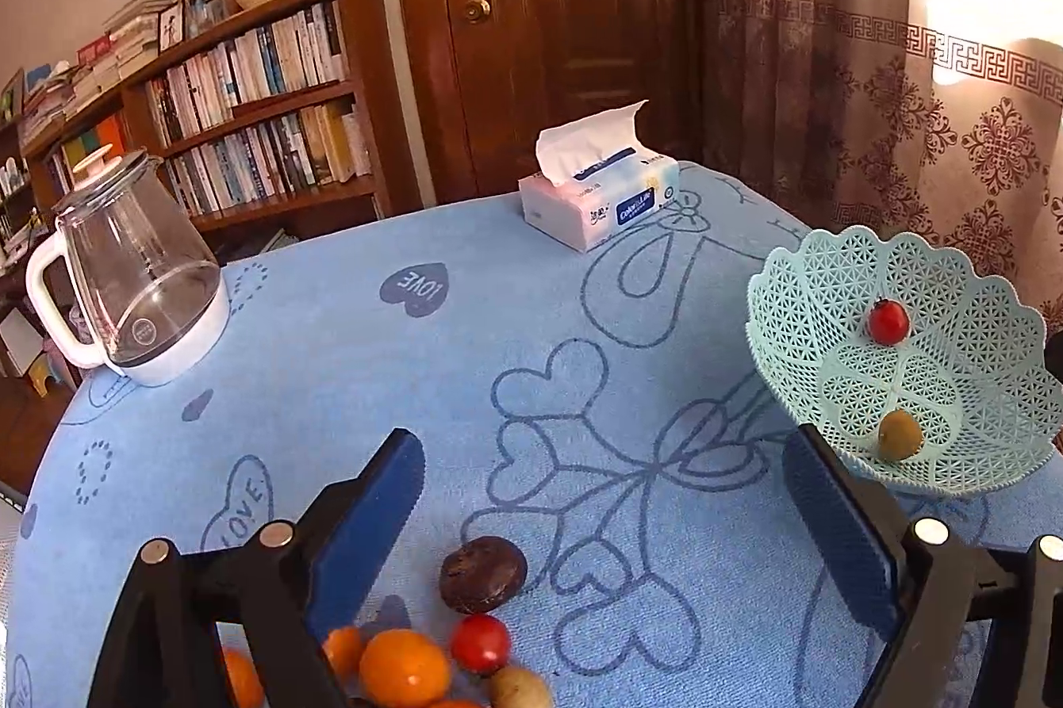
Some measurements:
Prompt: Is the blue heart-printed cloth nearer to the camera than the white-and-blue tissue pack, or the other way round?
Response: The blue heart-printed cloth

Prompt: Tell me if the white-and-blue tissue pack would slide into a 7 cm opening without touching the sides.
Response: Nope

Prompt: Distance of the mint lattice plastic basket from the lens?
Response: 25.2 cm

